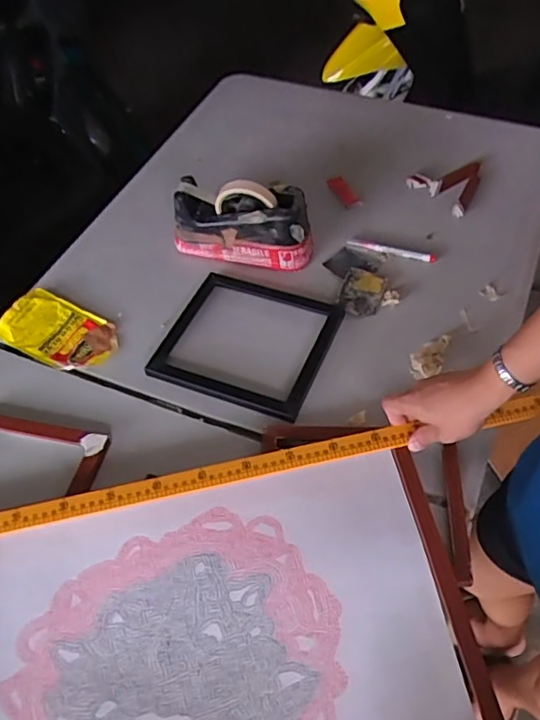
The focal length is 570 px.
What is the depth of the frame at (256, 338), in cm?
77.8
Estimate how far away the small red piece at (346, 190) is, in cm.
97.2
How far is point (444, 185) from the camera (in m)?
0.953
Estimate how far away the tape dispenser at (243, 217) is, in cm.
85.0
